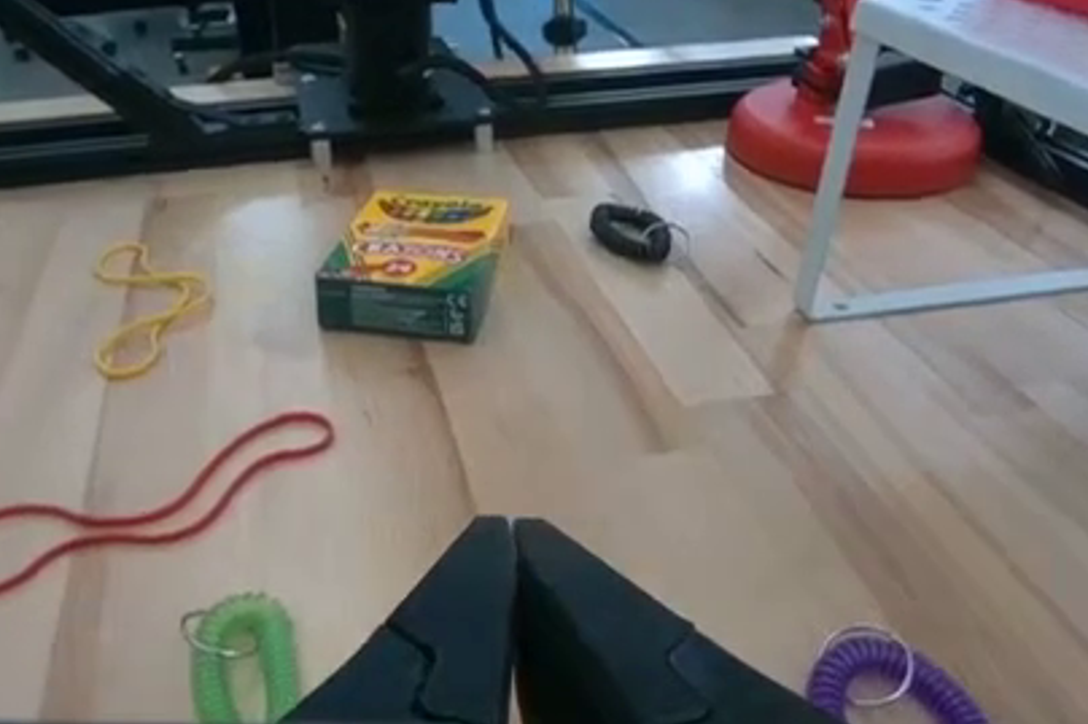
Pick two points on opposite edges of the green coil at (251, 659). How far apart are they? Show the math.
Physical size ≈ 3.0 cm
Opposite edges: (193, 664), (295, 656)
Size in pixels = √((295 − 193)² + (664 − 656)²) = 102 px
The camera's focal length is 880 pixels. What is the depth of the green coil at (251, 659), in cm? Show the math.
Distance from the camera = focal length × physical size / size in pixels = 880 × 3.0 / 102 = 25.9 cm
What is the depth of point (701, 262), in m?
0.449
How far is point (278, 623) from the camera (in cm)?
26.6
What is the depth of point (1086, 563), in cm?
27.8
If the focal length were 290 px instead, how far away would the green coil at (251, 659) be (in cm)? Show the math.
Distance from the camera = focal length × physical size / size in pixels = 290 × 3.0 / 102 = 8.5 cm
